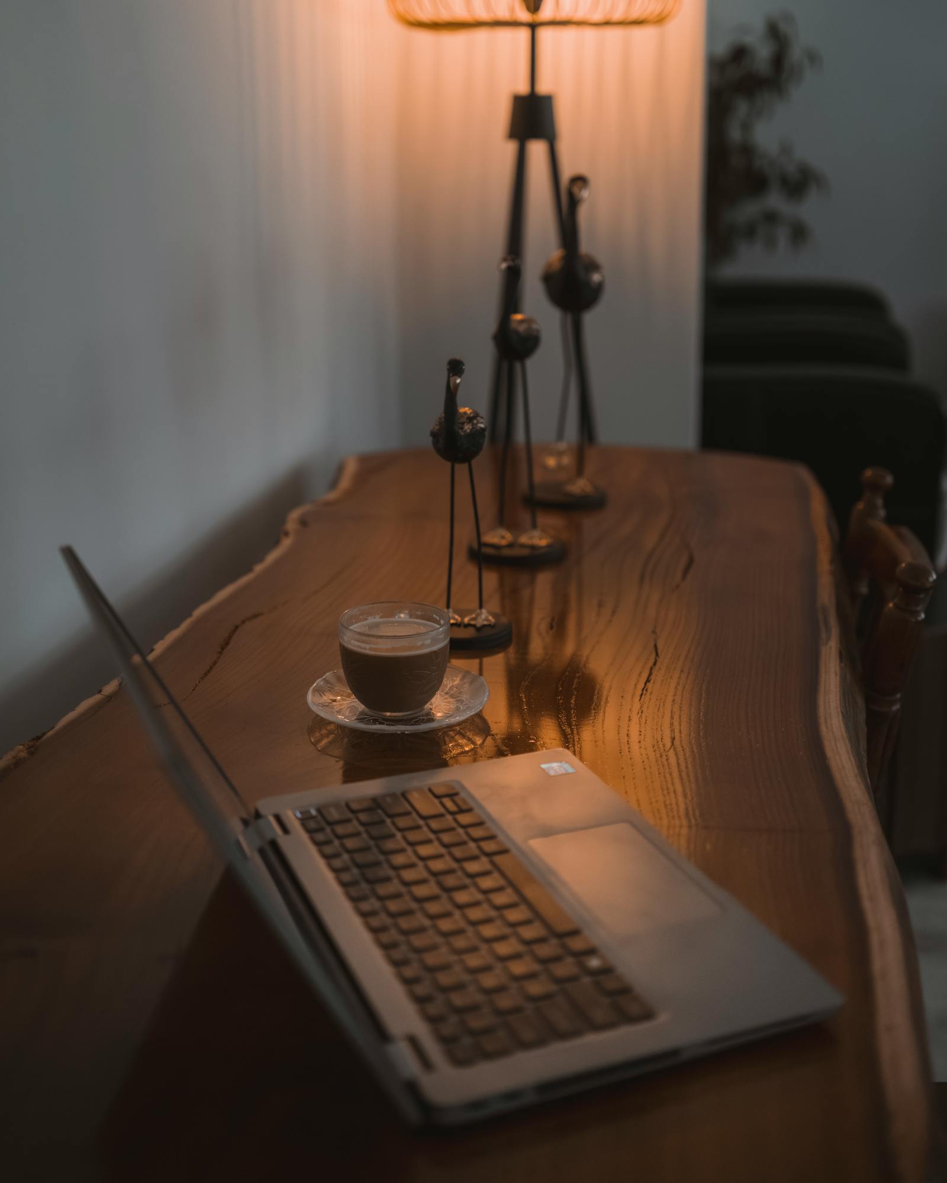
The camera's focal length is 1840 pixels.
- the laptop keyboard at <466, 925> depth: 35.3 inches
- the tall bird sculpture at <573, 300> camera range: 64.7 inches
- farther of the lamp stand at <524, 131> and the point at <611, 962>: the lamp stand at <524, 131>
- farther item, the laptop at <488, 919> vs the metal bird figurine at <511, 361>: the metal bird figurine
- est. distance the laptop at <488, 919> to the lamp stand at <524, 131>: 45.2 inches
